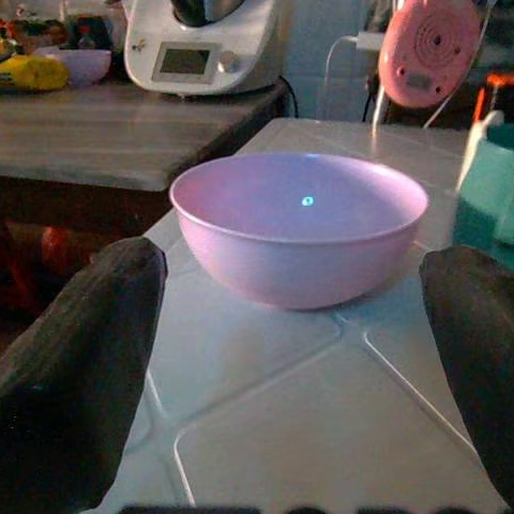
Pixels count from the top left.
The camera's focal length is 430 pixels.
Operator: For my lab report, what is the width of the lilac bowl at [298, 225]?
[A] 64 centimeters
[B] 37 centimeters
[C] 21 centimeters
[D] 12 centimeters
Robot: D
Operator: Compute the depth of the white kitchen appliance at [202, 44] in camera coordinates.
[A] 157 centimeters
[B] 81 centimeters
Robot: B
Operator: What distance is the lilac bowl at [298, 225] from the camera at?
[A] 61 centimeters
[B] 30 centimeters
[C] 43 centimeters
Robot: B
